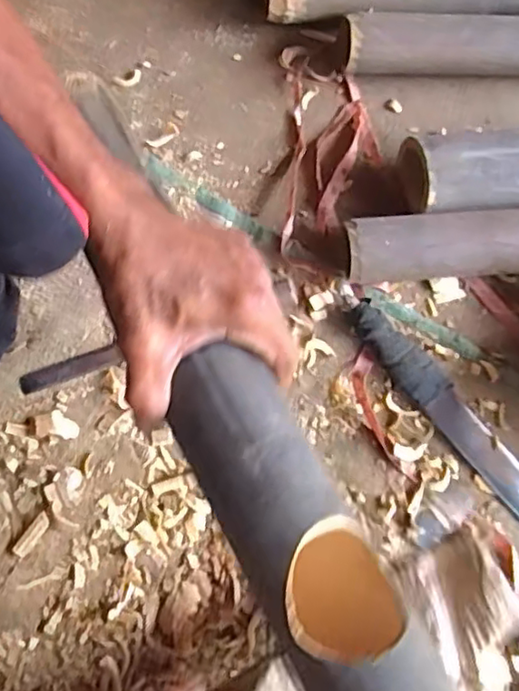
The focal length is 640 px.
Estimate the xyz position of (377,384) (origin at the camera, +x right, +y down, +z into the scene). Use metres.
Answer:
(0.103, 0.030, 0.570)

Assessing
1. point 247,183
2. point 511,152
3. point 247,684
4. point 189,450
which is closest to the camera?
point 189,450

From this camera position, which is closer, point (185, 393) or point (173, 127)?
point (185, 393)

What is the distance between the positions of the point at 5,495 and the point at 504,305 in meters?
0.457

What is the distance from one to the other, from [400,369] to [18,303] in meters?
0.337

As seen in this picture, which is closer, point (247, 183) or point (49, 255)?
point (49, 255)

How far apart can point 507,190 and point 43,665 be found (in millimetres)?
529

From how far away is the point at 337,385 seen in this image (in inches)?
22.36

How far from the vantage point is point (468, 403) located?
0.564 metres

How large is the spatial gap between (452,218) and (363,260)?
0.292ft

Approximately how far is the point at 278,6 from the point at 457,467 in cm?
46.1

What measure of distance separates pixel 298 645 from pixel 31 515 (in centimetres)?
27.2

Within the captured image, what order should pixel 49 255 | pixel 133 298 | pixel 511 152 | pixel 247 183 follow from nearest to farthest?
pixel 49 255 < pixel 133 298 < pixel 511 152 < pixel 247 183

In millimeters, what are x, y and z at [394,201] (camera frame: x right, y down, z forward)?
(129, -140, 598)

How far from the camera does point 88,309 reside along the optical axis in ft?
1.878

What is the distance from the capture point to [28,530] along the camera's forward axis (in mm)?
527

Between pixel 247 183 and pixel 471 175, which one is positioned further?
pixel 247 183

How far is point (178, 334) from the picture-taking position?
365 mm

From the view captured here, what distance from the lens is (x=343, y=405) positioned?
56.5 centimetres

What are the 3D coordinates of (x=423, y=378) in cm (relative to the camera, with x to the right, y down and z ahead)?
(14.0, 2.4, 55.6)

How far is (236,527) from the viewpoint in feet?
1.218

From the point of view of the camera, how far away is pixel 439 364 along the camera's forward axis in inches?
22.64

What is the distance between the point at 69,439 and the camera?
1.790 feet
